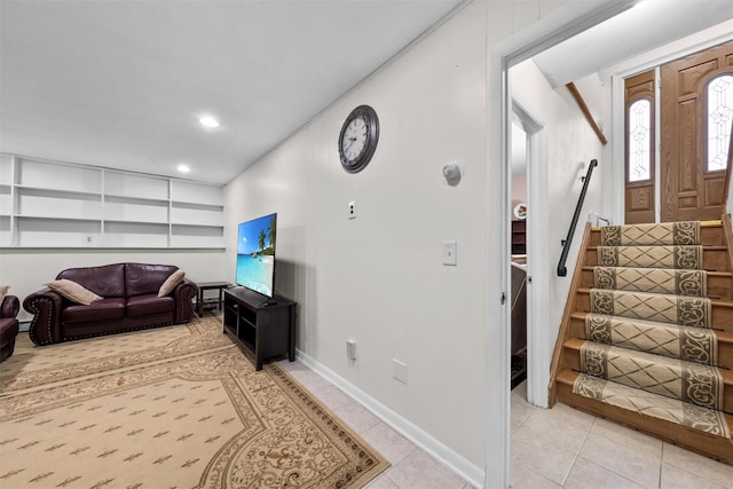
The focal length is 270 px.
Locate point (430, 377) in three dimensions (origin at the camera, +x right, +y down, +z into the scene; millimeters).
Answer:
(361, 754, 1543)

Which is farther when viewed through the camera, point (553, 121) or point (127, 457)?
point (553, 121)

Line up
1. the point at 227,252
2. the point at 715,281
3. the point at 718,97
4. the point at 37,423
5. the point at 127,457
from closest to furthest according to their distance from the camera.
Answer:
the point at 127,457 < the point at 37,423 < the point at 715,281 < the point at 718,97 < the point at 227,252

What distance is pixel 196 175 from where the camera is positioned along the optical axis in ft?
15.5

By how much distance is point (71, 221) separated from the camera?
4.14 metres

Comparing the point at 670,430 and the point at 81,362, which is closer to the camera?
the point at 670,430

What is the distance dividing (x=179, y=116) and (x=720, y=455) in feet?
14.8

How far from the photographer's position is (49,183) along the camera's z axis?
156 inches

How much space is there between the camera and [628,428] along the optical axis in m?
1.70

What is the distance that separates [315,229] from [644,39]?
8.77ft

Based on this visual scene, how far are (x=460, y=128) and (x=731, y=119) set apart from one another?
13.2 ft

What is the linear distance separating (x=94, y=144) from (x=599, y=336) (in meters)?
5.68

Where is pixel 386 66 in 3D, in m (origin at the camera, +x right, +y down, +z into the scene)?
(0.14, -1.22, 1.87)

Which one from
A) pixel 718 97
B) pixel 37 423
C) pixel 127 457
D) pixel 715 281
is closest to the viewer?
pixel 127 457

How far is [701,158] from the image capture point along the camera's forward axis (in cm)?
323

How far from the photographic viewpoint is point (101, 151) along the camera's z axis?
3588 millimetres

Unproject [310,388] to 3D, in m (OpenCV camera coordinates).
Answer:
(-0.44, 1.15, 2.17)

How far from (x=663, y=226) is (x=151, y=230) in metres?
7.01

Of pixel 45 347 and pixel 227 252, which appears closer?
pixel 45 347

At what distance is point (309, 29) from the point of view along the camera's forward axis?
1578mm

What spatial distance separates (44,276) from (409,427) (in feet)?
17.8

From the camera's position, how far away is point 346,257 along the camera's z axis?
2176mm

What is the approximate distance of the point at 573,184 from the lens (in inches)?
100
